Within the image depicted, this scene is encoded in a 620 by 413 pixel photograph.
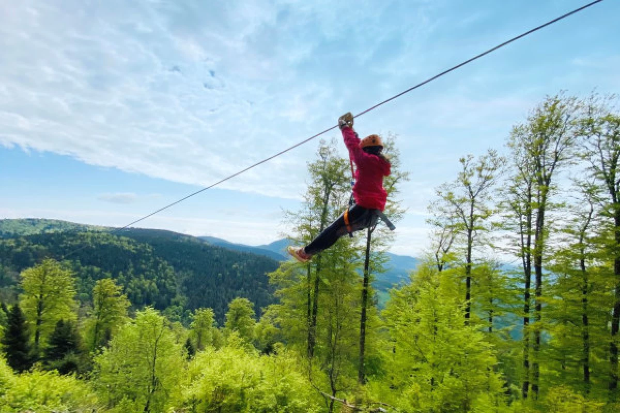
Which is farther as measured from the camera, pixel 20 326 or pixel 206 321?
pixel 206 321

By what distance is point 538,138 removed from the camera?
1389 centimetres

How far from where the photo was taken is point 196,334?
40.4m

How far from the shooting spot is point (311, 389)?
46.7 ft

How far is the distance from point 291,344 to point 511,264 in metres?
12.1

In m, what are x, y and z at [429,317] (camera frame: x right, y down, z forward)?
(4.57, 4.26, 11.78)

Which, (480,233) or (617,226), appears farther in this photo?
(480,233)

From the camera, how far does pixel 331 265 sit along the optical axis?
1648cm

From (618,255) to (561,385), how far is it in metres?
4.99

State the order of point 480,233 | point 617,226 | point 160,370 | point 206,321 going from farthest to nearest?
point 206,321, point 160,370, point 480,233, point 617,226

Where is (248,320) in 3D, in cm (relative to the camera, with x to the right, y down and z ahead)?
(-758, 1418, 3800)

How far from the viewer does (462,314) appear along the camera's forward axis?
11500 millimetres

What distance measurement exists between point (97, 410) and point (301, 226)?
564 inches

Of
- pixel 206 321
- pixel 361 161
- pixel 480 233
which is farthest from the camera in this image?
pixel 206 321

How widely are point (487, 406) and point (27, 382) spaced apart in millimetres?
19695

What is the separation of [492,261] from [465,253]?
196 centimetres

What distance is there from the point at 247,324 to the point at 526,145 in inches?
1347

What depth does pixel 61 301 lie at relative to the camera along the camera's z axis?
2928 cm

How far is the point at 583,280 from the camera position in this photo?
1149 cm

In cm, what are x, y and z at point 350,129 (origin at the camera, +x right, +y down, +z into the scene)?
(62, -117, 468)

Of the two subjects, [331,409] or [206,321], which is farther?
[206,321]

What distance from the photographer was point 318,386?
569 inches

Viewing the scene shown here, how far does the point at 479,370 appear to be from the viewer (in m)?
10.6
